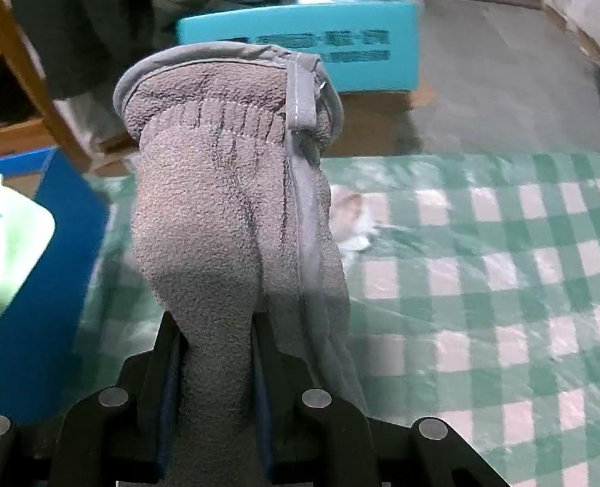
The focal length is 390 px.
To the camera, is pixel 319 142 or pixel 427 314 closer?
pixel 319 142

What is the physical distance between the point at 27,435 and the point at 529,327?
36.9 centimetres

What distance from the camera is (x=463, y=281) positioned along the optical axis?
335 mm

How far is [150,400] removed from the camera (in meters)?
0.08

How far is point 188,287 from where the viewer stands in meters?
0.11

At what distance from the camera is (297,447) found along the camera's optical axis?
71mm

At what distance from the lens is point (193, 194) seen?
0.12 m

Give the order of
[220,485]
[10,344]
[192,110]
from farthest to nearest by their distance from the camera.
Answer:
[10,344] → [192,110] → [220,485]

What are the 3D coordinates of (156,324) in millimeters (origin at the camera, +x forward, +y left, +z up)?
(317, 123, -72)

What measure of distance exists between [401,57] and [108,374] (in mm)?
542

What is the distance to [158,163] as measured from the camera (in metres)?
0.12

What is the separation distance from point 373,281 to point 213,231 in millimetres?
251

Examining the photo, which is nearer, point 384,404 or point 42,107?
point 384,404

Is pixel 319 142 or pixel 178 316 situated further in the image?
pixel 319 142

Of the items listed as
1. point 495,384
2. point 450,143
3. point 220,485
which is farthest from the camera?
point 450,143

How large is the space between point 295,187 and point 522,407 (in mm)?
290

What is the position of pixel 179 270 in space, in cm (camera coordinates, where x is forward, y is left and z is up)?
(10.8, 3.5, -0.8)

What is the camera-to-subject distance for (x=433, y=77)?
3.471 ft

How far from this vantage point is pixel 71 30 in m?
0.48

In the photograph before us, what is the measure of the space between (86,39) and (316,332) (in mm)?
636

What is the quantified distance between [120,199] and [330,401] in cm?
37.2

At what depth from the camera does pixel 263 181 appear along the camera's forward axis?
12.9cm

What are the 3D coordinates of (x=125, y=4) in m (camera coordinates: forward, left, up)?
(0.480, 0.257, 0.383)
